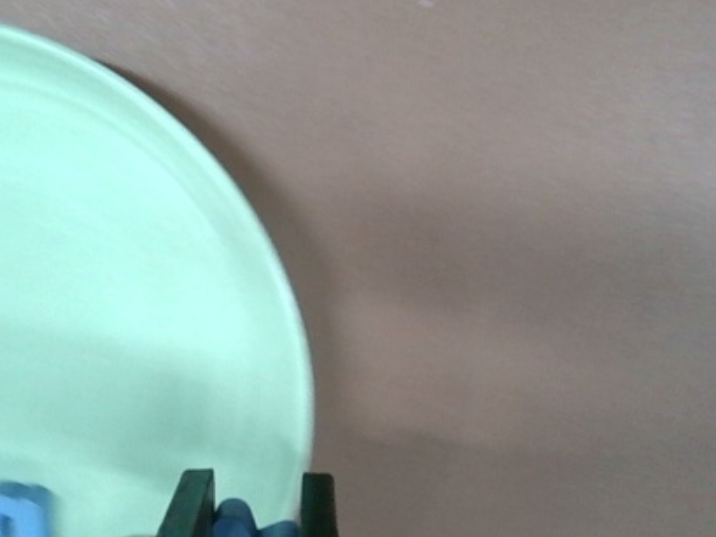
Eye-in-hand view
nearer of the surface at 167,125 and the surface at 554,249 = surface at 167,125
depth of the surface at 652,534 (millimeters) = 219
direct distance the surface at 224,492–the surface at 167,125 (millimeters) = 109
depth reading for the surface at 356,464 (millimeters) = 212
the surface at 443,366 z distance from camera (millimeters) = 206
distance from camera to the surface at 345,137 (millimeters) = 191
the surface at 224,492 depth (millimeters) = 199
